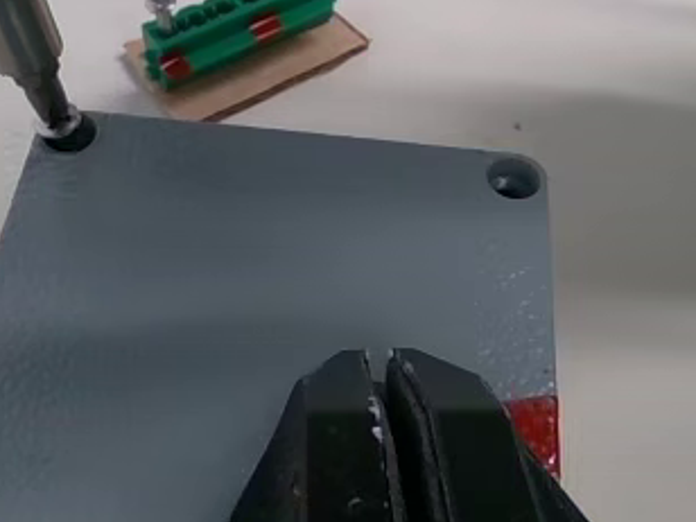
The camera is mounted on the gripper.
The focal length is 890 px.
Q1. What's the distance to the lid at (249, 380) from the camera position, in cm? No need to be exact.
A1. 10 cm

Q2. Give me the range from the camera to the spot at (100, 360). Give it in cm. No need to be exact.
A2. 10 cm

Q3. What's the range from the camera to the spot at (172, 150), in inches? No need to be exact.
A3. 5 in

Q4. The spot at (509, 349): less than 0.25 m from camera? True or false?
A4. true

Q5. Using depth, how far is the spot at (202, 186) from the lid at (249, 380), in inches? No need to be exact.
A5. 1 in

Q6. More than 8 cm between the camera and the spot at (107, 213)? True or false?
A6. true

